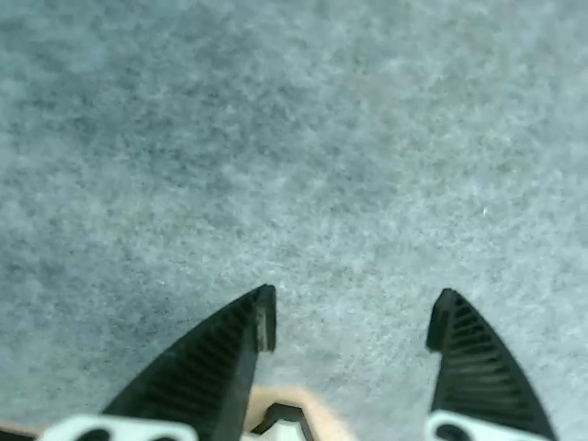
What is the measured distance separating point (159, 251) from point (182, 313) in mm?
28

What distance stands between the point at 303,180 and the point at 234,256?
39 millimetres

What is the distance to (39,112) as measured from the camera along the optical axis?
0.13 meters

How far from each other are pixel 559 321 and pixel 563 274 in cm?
2.1

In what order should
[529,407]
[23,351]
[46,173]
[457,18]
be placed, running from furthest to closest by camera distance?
[23,351] → [46,173] → [457,18] → [529,407]

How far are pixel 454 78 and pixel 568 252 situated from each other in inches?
3.06

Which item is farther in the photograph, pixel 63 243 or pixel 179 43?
pixel 63 243

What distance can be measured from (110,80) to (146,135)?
0.76 inches

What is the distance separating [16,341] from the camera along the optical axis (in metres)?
0.17

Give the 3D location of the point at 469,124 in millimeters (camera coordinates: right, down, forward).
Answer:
(53, -31, 134)

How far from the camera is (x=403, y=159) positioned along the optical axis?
139 millimetres

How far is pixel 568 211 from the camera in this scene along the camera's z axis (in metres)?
0.14

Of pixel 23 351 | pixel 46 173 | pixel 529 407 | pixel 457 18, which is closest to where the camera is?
pixel 529 407

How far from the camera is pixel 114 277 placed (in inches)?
6.14

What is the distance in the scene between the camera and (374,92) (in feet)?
0.43

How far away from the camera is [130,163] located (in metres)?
0.14

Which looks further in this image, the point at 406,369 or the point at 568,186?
the point at 406,369

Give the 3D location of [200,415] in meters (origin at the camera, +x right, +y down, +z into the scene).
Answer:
(-0.020, 0.037, 0.079)

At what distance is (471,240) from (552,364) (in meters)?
0.07

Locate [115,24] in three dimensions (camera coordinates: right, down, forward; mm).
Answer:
(-56, -59, 124)

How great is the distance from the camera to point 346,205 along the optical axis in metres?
0.14

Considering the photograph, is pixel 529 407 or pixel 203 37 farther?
pixel 203 37

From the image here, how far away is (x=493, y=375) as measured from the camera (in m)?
0.09
